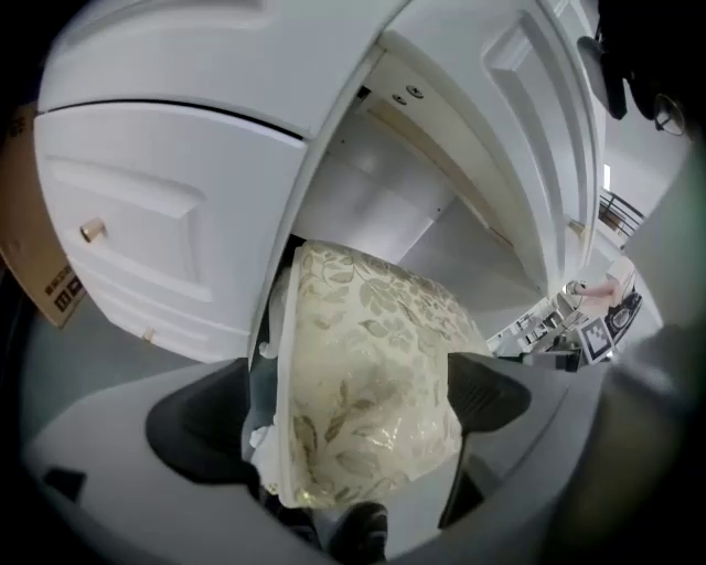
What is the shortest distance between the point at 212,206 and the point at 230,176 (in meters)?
0.030

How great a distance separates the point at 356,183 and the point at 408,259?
480mm

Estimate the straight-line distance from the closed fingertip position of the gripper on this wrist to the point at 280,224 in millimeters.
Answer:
124

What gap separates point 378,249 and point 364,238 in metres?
0.112

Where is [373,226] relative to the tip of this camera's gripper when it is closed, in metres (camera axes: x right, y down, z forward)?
(0.091, -0.309, 0.675)

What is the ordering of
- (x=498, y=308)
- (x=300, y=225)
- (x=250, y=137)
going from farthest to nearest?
(x=300, y=225) → (x=498, y=308) → (x=250, y=137)

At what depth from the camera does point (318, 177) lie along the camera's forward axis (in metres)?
0.594

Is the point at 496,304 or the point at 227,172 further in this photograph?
the point at 496,304

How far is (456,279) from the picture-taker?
0.603 meters

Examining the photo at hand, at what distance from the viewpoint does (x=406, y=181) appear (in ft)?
2.049

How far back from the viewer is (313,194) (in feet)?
2.119

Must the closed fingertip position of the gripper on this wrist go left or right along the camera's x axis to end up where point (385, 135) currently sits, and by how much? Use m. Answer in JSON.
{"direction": "right", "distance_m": 0.110}

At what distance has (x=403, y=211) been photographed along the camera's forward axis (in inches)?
28.75

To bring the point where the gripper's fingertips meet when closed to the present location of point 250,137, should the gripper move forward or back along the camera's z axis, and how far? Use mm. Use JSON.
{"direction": "back", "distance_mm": 35}

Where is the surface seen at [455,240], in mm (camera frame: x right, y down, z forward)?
(445, -172, 651)

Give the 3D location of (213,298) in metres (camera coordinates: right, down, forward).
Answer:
(-0.162, 0.022, 0.160)

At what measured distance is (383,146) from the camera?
518mm

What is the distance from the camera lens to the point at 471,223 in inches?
23.29

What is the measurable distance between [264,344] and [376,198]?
695 mm

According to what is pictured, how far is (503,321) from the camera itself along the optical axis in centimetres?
39.8

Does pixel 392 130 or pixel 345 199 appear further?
pixel 345 199

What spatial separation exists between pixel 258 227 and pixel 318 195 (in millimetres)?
614

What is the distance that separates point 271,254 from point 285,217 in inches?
1.58

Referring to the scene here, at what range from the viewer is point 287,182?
0.105 metres

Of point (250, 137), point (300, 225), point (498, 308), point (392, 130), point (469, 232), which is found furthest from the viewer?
point (300, 225)

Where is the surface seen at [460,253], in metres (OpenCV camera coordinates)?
(0.444, -0.108, 0.614)

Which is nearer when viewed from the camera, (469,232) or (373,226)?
(469,232)
